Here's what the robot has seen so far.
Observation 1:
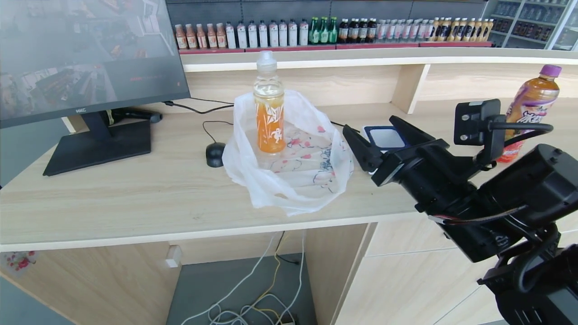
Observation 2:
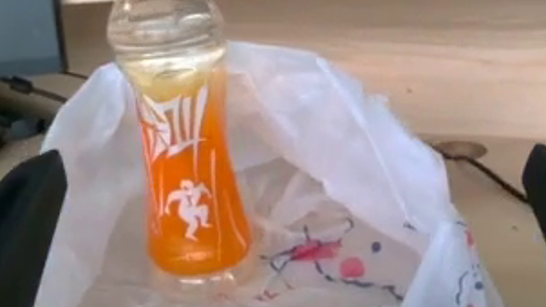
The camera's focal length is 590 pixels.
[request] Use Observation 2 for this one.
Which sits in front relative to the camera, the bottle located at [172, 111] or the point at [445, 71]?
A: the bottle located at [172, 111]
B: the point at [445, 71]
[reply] A
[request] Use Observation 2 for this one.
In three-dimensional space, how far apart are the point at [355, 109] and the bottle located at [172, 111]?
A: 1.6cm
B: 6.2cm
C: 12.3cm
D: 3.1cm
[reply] C
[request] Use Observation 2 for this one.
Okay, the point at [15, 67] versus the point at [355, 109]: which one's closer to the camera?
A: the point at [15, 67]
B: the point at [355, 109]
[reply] B
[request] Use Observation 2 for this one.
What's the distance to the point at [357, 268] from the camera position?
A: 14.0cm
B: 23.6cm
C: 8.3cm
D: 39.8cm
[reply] D
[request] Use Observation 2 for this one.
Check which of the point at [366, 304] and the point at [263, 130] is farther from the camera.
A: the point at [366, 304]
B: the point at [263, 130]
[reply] B
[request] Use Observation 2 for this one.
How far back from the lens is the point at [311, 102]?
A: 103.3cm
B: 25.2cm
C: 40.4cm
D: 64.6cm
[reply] C
